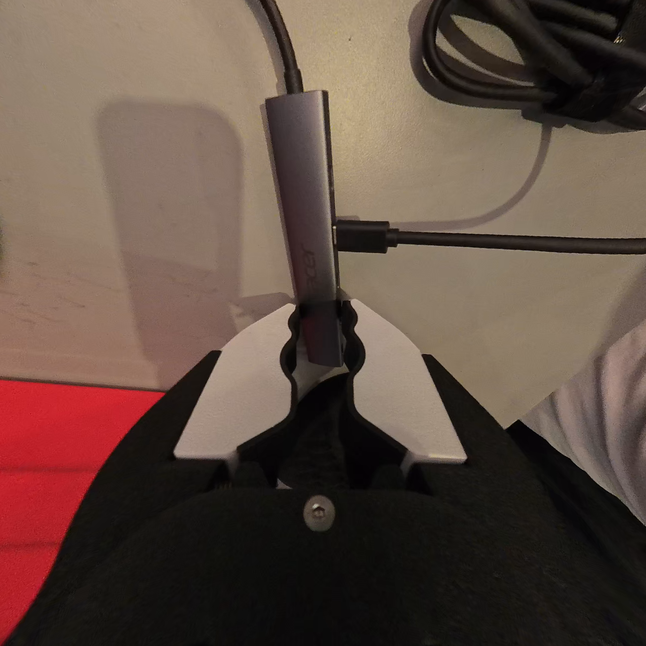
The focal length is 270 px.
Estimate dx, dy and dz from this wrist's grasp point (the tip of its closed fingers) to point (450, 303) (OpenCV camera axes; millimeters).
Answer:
(76, -3, 16)

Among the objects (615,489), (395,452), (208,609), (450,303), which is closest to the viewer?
(208,609)

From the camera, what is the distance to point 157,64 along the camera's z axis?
0.087 metres

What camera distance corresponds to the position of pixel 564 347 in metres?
0.200

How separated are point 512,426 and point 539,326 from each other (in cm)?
41.9

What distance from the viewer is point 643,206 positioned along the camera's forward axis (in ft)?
0.478

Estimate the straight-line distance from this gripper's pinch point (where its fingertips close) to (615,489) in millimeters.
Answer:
340

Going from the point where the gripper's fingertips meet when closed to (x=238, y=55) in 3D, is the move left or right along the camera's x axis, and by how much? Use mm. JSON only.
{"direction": "left", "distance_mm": 27}

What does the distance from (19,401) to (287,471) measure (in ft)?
0.504

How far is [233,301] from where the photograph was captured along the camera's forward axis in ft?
0.447

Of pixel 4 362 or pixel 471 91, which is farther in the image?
pixel 4 362

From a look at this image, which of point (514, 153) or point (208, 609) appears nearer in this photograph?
point (208, 609)

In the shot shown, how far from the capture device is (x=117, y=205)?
10.6cm

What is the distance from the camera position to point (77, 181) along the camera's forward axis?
100 millimetres

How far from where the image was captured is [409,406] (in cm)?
7.5

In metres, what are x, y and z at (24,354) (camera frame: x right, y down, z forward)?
(-0.145, 0.015, 0.132)

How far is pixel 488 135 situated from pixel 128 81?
0.136m

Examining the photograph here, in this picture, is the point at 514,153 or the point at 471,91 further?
the point at 514,153

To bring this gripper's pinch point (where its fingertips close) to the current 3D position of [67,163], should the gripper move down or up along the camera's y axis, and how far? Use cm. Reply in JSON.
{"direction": "up", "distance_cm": 4.8}

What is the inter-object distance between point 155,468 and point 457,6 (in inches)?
6.45

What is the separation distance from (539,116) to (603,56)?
0.083ft

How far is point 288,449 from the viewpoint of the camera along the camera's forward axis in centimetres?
7.5

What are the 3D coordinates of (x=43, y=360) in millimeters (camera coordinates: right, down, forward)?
(-140, 19, 135)

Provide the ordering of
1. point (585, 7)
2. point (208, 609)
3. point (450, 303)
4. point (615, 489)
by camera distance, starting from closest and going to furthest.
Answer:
point (208, 609), point (585, 7), point (450, 303), point (615, 489)

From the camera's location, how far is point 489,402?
0.730ft

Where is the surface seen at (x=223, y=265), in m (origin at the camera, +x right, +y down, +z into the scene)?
(-0.046, -0.027, 0.125)

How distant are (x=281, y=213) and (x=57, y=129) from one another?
0.078 m
